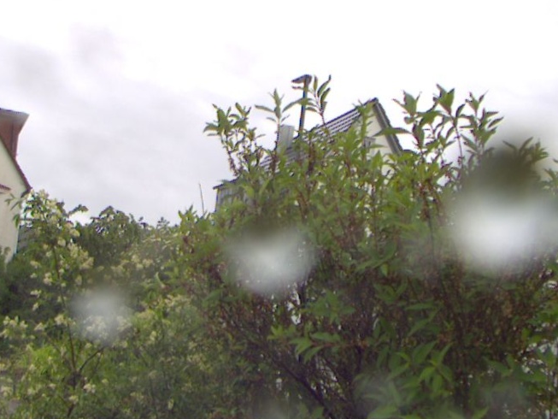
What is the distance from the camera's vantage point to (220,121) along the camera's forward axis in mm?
2685

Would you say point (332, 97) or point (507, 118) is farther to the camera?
point (332, 97)

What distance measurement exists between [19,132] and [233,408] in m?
27.8

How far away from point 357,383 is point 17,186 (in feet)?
88.9

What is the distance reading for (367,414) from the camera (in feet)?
7.42

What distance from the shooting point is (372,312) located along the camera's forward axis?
2.38m

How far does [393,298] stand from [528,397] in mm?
466

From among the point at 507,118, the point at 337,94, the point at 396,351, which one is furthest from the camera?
the point at 337,94

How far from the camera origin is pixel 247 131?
2501mm

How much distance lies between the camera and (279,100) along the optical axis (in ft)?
8.63

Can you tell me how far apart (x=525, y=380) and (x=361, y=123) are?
0.91 metres

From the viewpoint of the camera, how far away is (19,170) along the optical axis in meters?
27.9

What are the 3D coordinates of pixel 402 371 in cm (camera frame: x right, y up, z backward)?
(32, -40, -220)

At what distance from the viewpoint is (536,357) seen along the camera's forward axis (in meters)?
2.13

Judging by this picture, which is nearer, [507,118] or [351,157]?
[507,118]

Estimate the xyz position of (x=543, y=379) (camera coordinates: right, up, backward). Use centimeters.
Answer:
(69, -43, -229)

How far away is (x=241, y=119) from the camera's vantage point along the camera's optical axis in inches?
100

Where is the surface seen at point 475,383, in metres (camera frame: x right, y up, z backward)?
(0.49, -0.42, -2.17)

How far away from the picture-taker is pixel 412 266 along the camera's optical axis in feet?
8.14

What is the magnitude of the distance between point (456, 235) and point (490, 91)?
0.39 meters

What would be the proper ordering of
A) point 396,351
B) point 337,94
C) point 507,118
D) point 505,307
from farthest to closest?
point 337,94
point 507,118
point 396,351
point 505,307

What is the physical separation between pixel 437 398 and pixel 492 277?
0.31 metres

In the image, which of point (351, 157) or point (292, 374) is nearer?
point (292, 374)
